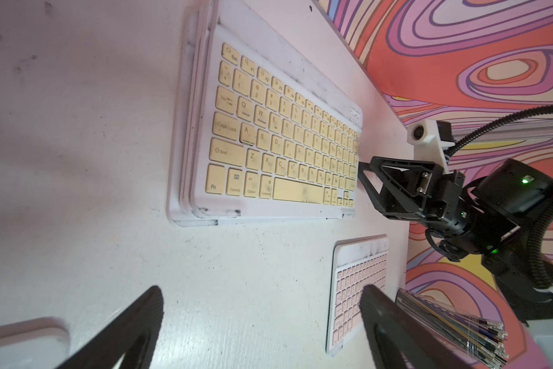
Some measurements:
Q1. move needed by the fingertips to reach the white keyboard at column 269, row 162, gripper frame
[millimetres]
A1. 7 mm right; 22 mm up; 99 mm forward

